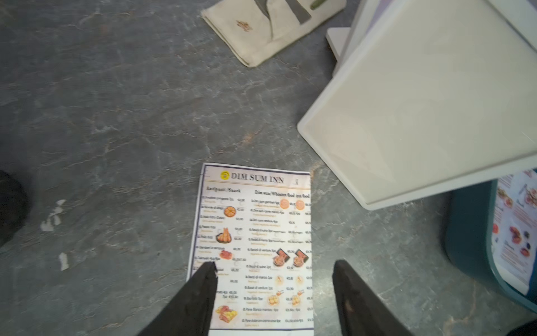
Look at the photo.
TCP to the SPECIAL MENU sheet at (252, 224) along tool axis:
14.3 cm
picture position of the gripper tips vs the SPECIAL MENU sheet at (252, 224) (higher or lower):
lower
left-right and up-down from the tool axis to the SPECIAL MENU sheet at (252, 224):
left 2.6 cm, then down 10.5 cm
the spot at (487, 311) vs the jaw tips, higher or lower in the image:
lower
